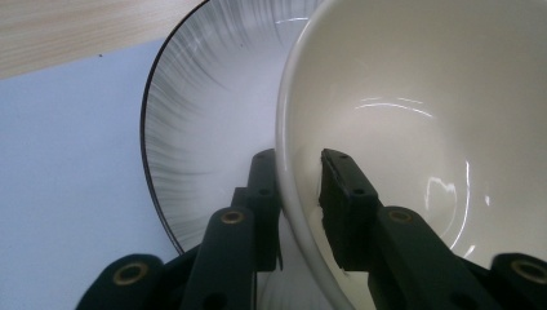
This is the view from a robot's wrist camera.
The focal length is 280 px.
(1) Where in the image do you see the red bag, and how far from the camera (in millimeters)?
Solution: The camera can't see the red bag from here.
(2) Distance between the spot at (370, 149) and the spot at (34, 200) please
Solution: roughly 139 millimetres
